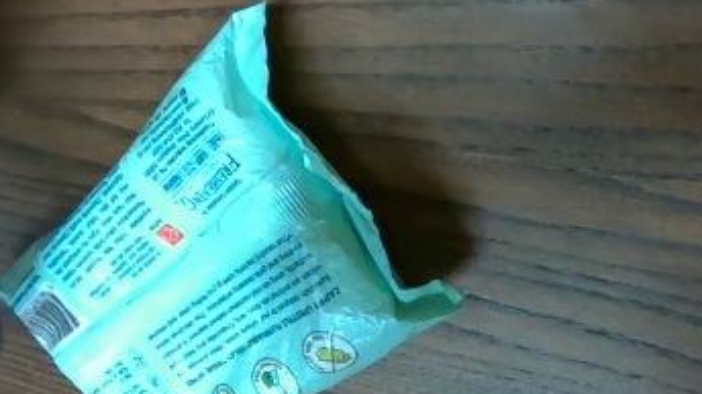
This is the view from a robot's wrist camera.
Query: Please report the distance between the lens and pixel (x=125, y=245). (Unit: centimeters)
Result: 16.0 cm
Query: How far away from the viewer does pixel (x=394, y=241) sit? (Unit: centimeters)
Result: 15.8 cm
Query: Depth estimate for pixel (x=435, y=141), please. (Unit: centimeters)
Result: 14.6 cm
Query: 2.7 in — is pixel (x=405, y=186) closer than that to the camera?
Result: No
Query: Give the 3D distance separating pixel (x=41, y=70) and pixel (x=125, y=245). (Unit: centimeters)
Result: 5.7 cm
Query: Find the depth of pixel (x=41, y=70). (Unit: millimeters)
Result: 179 mm
